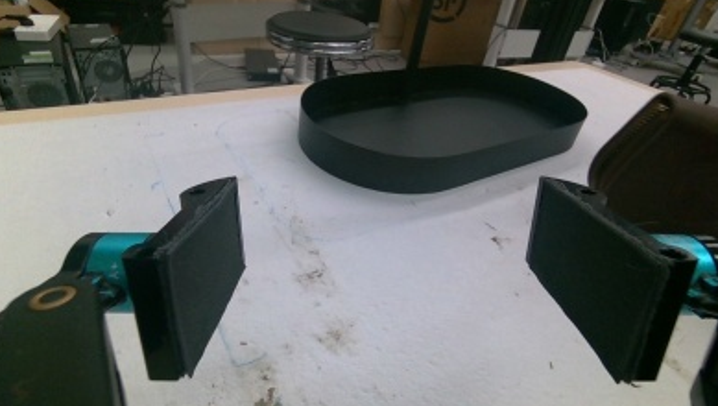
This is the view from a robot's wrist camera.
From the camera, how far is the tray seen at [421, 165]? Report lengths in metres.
0.271 metres.
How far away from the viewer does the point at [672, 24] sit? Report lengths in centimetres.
345.8 centimetres.
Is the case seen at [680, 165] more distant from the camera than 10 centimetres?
Yes.
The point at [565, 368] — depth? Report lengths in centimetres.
18.5 centimetres.
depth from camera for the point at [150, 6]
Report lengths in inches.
88.8 inches.
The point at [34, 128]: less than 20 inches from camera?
Yes.
